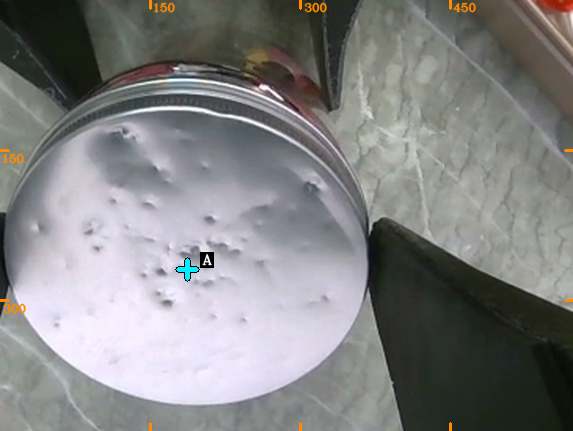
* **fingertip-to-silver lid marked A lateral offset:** right: 1 mm
